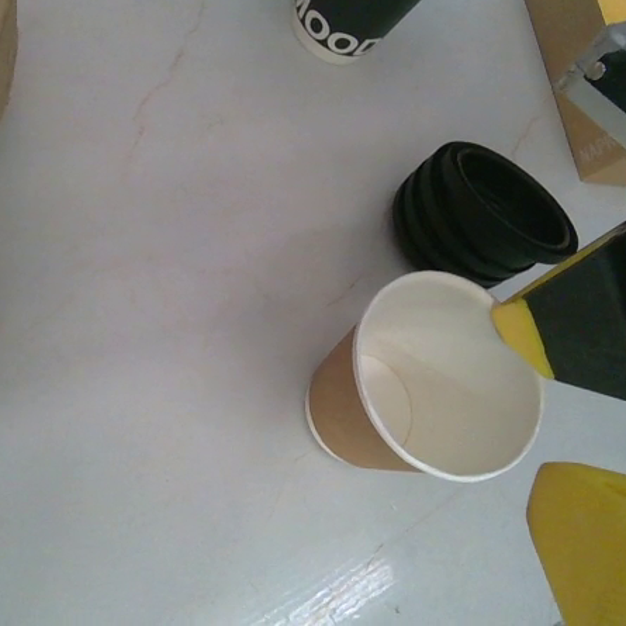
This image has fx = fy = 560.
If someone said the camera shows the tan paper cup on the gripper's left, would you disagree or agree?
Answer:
disagree
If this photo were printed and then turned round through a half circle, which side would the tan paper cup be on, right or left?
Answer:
left
